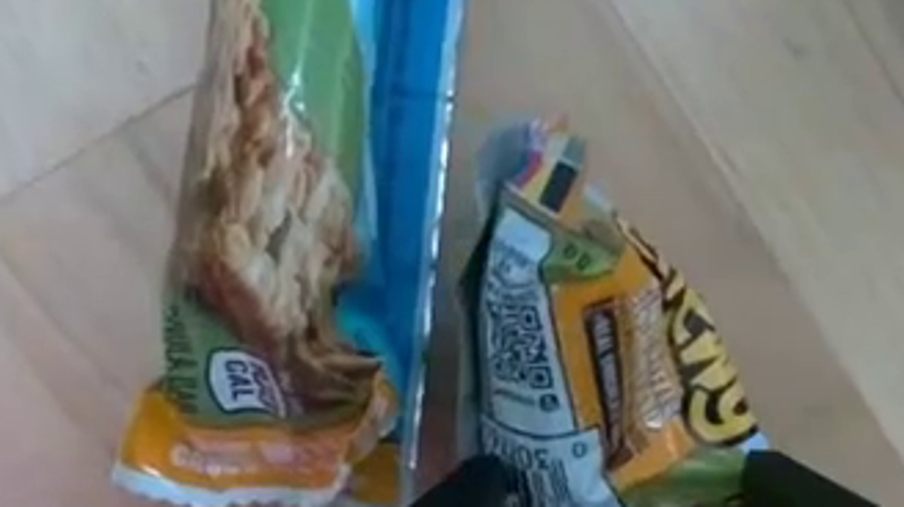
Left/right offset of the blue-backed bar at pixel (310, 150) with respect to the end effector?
Best guess: 3.5 cm left.
